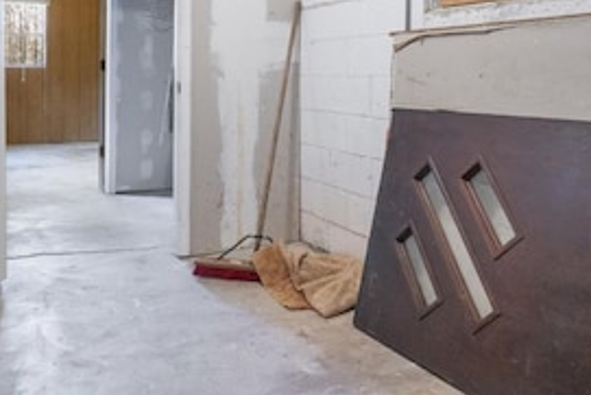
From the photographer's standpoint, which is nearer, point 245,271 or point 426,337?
point 426,337

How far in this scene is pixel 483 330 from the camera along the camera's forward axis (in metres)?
2.21

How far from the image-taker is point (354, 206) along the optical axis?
340 cm

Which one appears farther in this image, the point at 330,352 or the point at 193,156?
the point at 193,156

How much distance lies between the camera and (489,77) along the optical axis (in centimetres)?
230

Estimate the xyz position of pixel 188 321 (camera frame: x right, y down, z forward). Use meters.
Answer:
(-0.43, 0.48, 2.90)

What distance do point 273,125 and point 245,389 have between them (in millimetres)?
1828

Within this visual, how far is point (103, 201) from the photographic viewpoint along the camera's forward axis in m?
5.51

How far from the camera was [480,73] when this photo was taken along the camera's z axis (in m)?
2.34

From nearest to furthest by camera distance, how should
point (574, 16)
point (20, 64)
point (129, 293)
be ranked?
point (574, 16), point (129, 293), point (20, 64)

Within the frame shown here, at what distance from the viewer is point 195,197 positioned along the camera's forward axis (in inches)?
149

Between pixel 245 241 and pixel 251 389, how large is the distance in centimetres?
166

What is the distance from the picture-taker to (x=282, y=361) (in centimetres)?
252

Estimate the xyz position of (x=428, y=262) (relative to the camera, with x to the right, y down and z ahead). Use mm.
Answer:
(464, 216, 2460)

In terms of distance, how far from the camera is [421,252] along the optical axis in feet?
8.22

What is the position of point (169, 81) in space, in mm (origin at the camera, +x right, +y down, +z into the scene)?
(-1114, -1035, 6083)

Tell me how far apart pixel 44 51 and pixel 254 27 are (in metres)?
6.67

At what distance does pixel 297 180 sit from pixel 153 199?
205cm

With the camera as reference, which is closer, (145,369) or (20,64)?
(145,369)

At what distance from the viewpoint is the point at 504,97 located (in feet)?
7.37

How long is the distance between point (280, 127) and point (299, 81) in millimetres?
281

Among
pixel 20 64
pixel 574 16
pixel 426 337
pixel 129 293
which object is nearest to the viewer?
pixel 574 16

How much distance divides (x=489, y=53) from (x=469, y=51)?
98 millimetres
